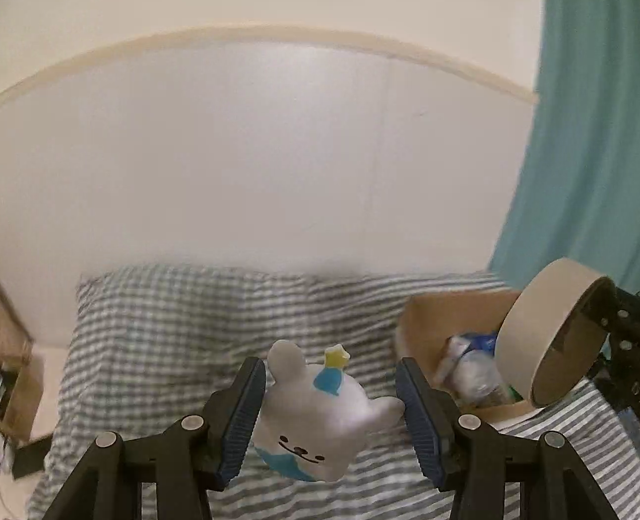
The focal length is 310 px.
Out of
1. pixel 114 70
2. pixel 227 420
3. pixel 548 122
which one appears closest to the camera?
pixel 227 420

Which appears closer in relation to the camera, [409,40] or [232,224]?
[409,40]

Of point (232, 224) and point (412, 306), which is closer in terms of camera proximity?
point (412, 306)

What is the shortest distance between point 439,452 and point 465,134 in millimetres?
515

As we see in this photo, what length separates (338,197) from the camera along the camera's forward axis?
1.601ft

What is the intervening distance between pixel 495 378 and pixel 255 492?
12.34 inches

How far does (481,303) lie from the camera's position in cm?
42.8

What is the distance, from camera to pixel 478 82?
393 mm

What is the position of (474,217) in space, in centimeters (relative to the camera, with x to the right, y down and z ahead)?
(30.6, -9.0, 55.2)

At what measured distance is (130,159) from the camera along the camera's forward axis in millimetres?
385

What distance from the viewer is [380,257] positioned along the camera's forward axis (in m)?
0.567

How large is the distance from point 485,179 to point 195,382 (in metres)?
0.604

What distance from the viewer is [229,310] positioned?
0.469 meters

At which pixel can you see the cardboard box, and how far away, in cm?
[440,306], 41.7 cm

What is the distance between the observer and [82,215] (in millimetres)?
408

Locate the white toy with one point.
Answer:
(314,430)

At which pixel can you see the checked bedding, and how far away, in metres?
[182, 324], 0.425 metres

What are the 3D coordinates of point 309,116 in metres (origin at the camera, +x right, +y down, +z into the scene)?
(-0.016, -0.207, 0.407)

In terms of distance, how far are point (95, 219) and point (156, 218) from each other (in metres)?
0.124

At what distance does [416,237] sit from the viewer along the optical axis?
1.823 feet
